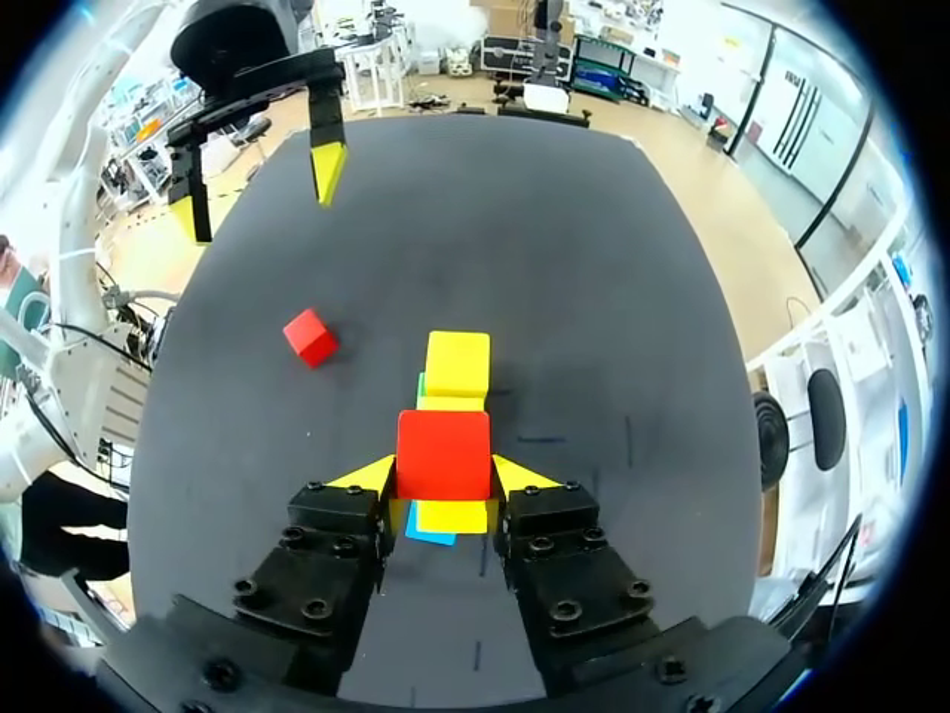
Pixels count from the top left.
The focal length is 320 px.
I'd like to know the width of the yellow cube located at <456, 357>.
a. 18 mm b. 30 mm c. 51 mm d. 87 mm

b

